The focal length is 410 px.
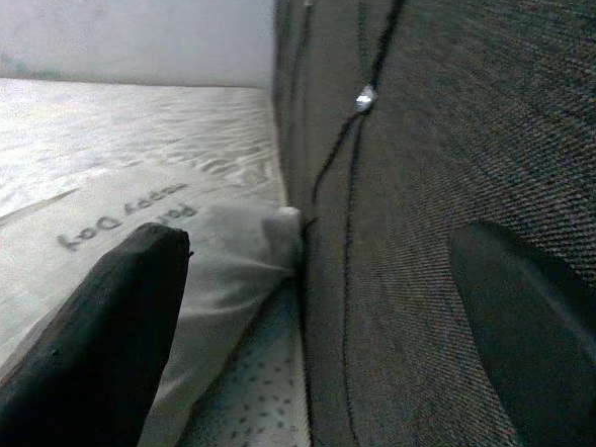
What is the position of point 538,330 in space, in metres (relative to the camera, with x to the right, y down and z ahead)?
(0.041, 0.018, 0.073)

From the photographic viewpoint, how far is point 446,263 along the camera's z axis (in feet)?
0.451

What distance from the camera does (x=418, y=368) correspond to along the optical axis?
16.0 cm

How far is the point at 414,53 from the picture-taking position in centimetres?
16.8

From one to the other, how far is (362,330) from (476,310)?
147 mm

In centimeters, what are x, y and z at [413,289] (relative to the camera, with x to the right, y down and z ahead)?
(4.5, 2.6, 16.5)

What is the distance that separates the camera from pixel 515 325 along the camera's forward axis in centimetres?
8.0

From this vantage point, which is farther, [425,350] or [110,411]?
[425,350]

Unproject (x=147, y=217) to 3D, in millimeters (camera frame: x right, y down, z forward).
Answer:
(-148, -6, 404)

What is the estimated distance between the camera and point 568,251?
8.9cm

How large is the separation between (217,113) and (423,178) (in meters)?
0.969

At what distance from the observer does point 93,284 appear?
0.070m

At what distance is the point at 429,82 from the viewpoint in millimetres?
153

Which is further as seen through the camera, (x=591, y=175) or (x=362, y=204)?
(x=362, y=204)

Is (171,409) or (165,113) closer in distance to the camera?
(171,409)

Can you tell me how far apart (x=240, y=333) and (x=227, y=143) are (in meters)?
0.594

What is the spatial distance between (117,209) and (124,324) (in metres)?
0.373

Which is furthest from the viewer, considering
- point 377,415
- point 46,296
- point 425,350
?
point 46,296

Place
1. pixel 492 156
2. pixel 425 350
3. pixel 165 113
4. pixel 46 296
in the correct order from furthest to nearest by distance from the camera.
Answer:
pixel 165 113 → pixel 46 296 → pixel 425 350 → pixel 492 156

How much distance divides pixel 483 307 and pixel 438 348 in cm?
5.7

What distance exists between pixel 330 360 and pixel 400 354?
0.159 metres

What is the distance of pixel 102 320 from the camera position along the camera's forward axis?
2.53 inches

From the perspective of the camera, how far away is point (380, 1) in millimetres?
210
